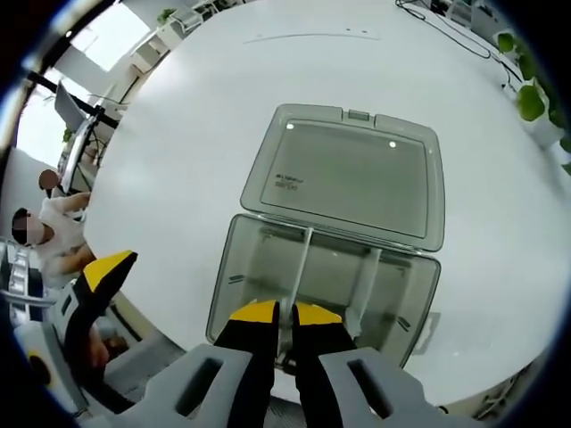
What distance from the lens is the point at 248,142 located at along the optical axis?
20.9cm

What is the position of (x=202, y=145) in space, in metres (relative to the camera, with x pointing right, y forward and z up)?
(-0.115, 0.229, 0.100)

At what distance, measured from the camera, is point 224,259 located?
138 millimetres

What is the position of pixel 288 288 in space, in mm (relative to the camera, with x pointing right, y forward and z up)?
(2, 166, -65)

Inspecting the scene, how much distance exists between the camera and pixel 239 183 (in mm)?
201

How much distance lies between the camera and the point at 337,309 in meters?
0.151

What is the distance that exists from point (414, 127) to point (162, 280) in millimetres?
344

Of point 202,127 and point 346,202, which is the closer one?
point 346,202

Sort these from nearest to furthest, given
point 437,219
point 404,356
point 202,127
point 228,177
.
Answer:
1. point 404,356
2. point 437,219
3. point 228,177
4. point 202,127

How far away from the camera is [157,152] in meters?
0.261

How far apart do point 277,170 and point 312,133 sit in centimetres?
4.9

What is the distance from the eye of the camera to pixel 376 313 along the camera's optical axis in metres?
0.141

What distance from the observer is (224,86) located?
0.248 metres

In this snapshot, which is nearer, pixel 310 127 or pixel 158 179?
pixel 310 127

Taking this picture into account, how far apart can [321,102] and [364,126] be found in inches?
3.02

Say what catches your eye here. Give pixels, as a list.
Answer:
- clear divider (298,267)

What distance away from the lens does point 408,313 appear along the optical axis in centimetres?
11.8

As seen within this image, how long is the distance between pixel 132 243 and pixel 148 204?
0.078m
